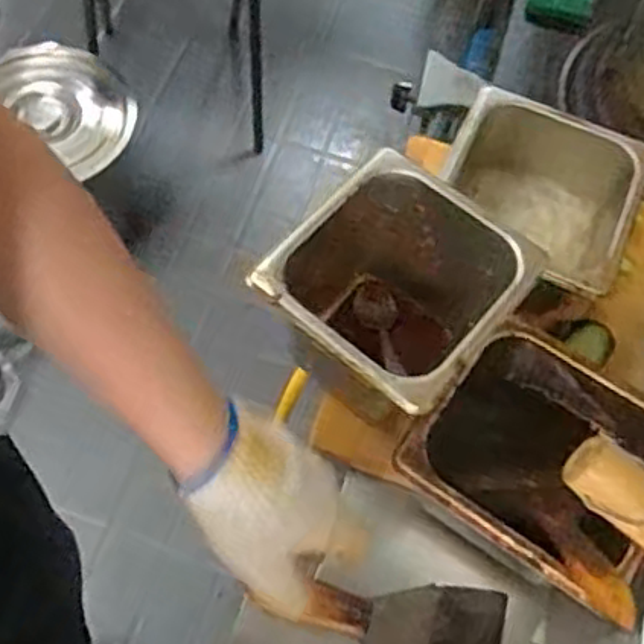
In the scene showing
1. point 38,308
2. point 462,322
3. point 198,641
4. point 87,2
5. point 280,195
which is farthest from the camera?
point 280,195

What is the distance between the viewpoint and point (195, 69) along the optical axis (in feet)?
5.866

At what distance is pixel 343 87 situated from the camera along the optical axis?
1.853m

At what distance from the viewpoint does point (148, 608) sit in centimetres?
139.9

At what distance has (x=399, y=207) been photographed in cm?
70.5

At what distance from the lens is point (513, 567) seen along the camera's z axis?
2.217ft

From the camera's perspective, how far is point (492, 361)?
69.1 cm

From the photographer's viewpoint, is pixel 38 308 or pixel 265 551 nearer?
pixel 38 308

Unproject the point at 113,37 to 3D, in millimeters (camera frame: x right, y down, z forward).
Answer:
(-439, -599, 1779)

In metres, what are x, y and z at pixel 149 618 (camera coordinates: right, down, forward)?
(-0.274, 0.468, 1.391)

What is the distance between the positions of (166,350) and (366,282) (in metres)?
0.312

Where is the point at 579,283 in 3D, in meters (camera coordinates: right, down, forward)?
(0.196, -0.030, 0.692)

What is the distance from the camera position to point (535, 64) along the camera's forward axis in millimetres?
1135

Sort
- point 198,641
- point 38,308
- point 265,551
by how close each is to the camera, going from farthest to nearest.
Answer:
point 198,641 > point 265,551 > point 38,308

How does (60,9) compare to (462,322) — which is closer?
(462,322)

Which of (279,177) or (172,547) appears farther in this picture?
(279,177)

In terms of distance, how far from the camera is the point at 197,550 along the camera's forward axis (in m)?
1.482

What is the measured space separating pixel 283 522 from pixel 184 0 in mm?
1490

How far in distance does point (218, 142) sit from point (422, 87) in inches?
31.71

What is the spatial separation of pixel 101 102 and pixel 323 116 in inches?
20.97

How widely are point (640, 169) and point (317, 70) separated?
1230mm

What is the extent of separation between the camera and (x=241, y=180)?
177.9cm
